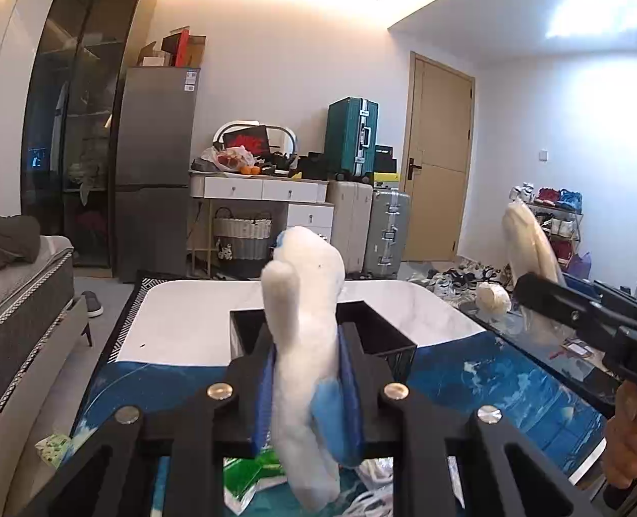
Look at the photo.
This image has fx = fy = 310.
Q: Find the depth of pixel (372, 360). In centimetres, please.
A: Close to 9.7 cm.
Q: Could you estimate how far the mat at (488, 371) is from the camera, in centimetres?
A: About 33.9 cm.
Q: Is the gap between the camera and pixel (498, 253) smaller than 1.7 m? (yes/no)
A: No.
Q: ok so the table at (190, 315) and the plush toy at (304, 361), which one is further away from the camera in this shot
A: the table
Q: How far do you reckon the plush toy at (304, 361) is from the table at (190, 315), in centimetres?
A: Estimated: 37.5 cm.
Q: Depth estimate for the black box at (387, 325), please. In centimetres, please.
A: 33.0 cm.
